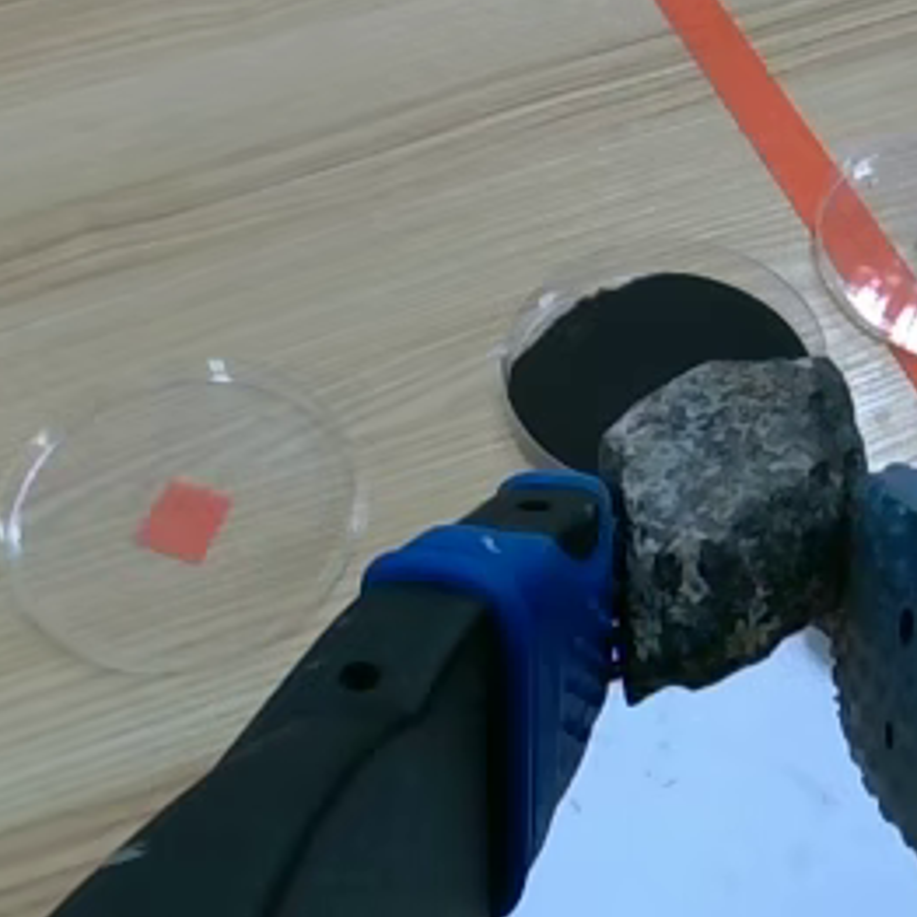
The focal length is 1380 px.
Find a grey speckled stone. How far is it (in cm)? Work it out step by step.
Position in the image: (733, 470)
Edge pixels: (625, 536), (847, 509)
Apparent size = sqrt((847 - 625)**2 + (536 - 509)**2) = 224 px
Actual size ~ 2.3 cm
Depth = focal length * actual size / apparent size = 1380 * 2.3 / 224 = 14.2 cm
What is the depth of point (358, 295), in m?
0.399
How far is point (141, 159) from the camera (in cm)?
42.8
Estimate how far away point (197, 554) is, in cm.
35.2
